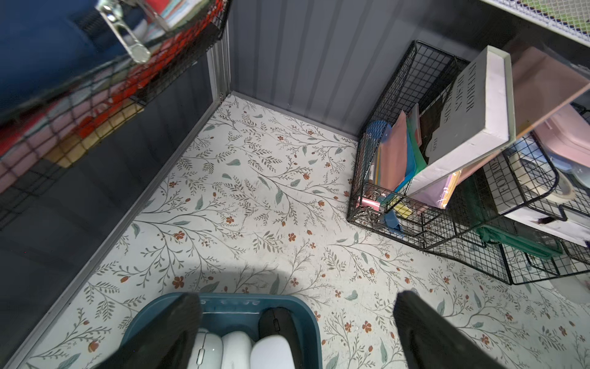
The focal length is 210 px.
In which lateral direction, left or right, does the dark mouse located at column 276, row 319 sit relative to the gripper?

Left.

Still short of the dark mouse located at column 276, row 319 after the jaws advance 70 mm straight ahead? Return a boolean.

True

Find the gripper-frame vertical offset from the pointing axis to the dark mouse located at column 276, row 319.

229 mm down.

